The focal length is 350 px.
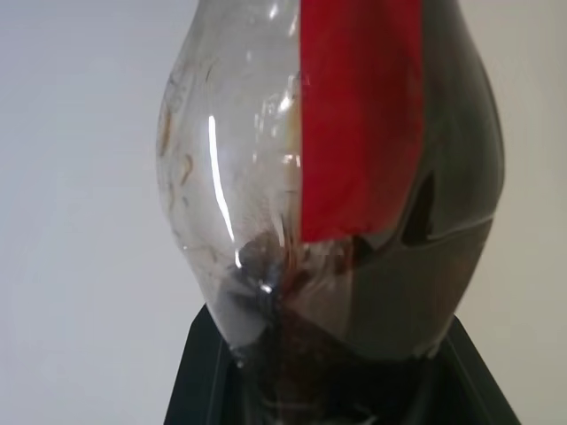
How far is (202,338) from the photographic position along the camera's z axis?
2.75 inches

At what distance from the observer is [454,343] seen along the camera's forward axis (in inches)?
2.86

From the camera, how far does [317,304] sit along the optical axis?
0.244 ft

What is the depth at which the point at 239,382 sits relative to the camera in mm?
65

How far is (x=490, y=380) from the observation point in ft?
0.22

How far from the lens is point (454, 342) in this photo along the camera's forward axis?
0.239 feet

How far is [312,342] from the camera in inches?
2.61
